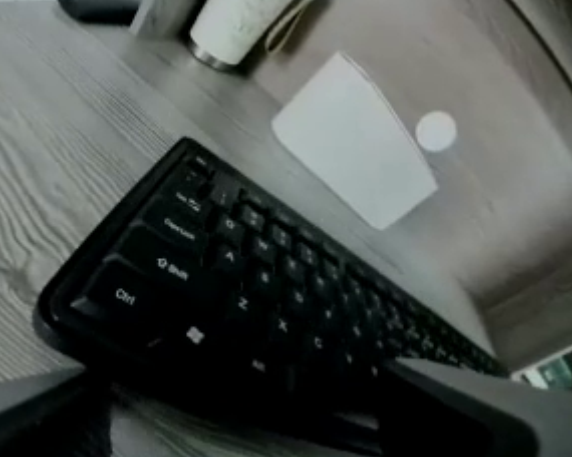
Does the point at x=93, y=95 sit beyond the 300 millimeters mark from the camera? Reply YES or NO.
NO
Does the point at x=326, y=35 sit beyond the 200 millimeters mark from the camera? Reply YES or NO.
YES
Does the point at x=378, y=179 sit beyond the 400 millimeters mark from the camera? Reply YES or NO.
NO
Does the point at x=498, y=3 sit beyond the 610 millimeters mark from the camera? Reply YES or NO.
NO
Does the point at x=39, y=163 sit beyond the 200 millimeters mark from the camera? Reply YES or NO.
NO
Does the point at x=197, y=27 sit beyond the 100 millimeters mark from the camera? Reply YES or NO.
YES
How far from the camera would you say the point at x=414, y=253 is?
Approx. 375 millimeters
